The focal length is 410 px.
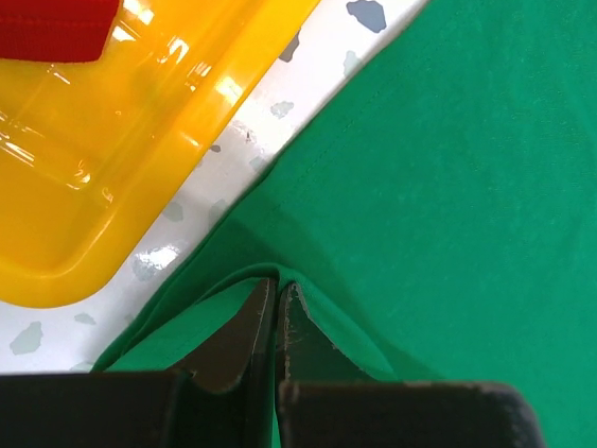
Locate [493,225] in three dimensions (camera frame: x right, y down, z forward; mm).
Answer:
(111, 1, 233)

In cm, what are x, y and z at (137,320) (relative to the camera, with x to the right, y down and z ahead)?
(-7.1, 4.2, 18.3)

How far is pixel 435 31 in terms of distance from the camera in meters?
0.183

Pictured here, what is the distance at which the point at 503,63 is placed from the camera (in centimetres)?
20.0

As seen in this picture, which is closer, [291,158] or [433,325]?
[291,158]

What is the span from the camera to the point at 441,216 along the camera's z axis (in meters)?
0.219

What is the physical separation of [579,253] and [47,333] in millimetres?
305

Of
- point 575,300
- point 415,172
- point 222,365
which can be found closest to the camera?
point 222,365

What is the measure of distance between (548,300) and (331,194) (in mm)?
183

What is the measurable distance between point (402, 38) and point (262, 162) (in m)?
0.082

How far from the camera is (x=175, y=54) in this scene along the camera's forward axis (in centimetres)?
15.0

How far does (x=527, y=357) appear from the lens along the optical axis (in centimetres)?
28.5

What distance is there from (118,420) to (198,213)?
0.150 m

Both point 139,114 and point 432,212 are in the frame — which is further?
point 432,212

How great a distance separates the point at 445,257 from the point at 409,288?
2.7 centimetres

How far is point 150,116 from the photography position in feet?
0.502

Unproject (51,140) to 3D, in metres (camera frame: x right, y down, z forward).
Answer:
(-0.088, -0.030, 0.146)

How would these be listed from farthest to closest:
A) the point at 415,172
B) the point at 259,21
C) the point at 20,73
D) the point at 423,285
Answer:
the point at 423,285 > the point at 415,172 > the point at 20,73 > the point at 259,21

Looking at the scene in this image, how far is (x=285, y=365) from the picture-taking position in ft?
0.253

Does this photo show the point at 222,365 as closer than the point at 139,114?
Yes

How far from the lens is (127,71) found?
0.482ft

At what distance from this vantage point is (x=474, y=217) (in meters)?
0.226

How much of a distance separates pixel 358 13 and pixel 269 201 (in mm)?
87
